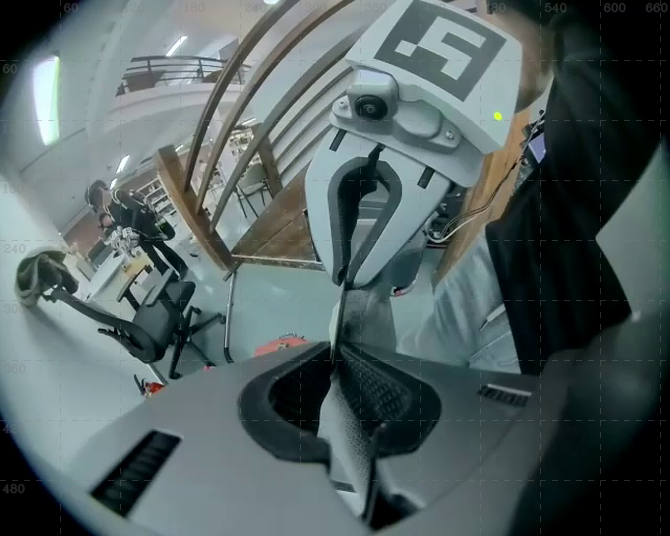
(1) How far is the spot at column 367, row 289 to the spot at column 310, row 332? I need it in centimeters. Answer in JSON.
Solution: {"result_cm": 103.5}
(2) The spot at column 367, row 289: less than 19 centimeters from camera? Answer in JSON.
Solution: {"result": true}
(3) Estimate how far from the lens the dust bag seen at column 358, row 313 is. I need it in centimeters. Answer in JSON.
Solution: {"result_cm": 12.9}
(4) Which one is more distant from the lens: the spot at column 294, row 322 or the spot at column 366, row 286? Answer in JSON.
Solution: {"result": "spot at column 294, row 322"}
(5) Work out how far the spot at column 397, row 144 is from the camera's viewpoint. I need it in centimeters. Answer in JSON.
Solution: {"result_cm": 8.3}
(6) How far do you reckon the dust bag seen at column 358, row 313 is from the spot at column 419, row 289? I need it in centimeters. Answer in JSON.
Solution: {"result_cm": 122.9}
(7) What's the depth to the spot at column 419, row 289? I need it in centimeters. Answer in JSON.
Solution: {"result_cm": 116.4}
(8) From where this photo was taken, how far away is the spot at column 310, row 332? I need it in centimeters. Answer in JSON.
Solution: {"result_cm": 105.3}
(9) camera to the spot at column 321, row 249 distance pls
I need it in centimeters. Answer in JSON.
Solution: {"result_cm": 11.9}
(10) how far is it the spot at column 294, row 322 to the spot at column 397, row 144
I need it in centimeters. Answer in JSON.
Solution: {"result_cm": 118.5}
